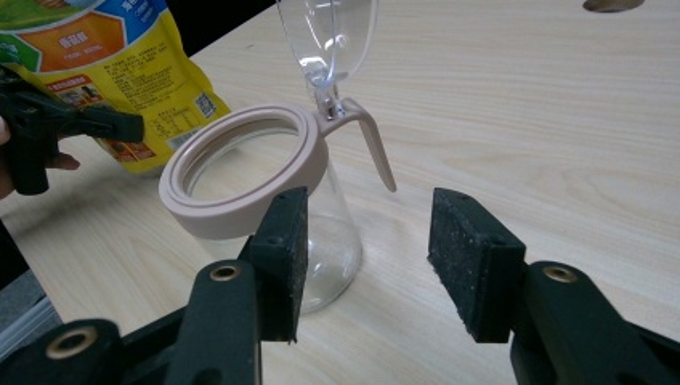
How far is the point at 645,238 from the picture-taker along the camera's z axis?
0.587ft

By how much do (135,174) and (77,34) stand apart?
15.6cm

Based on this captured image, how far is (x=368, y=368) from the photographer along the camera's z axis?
170 mm

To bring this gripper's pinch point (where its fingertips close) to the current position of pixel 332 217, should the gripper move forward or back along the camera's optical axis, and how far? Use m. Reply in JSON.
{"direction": "forward", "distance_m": 0.063}

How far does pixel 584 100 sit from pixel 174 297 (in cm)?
33.0

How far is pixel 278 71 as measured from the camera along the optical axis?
17.59 inches

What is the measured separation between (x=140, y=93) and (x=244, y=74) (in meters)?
0.218

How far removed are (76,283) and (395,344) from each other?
0.824ft

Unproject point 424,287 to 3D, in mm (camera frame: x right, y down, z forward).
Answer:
(47, 53, 192)

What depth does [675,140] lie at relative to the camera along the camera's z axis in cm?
21.7

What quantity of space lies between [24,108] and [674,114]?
45.8 centimetres

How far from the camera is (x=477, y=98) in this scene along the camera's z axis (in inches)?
11.74

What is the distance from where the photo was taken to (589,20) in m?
0.343

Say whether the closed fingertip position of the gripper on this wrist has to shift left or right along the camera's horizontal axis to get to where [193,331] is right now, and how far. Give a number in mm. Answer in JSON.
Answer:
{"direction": "left", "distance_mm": 32}

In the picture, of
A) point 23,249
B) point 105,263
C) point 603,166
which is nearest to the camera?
point 603,166

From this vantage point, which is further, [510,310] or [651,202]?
[651,202]

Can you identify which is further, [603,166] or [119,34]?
[119,34]

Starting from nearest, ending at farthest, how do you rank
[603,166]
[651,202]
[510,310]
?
[510,310], [651,202], [603,166]

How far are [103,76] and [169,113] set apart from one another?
1.95 inches

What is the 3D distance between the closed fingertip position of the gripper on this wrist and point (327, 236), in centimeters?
7.0

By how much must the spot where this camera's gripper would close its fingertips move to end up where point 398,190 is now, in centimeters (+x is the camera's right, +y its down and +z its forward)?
(3.3, -0.8, 13.5)

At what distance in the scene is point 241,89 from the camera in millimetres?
437

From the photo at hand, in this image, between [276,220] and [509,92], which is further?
[509,92]

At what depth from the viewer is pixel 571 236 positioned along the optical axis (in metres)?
0.190

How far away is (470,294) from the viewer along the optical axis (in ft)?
0.251

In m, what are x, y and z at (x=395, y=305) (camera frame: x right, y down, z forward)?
(0.030, 0.061, 0.189)

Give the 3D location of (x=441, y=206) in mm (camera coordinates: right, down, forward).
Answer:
(28, 4, 94)
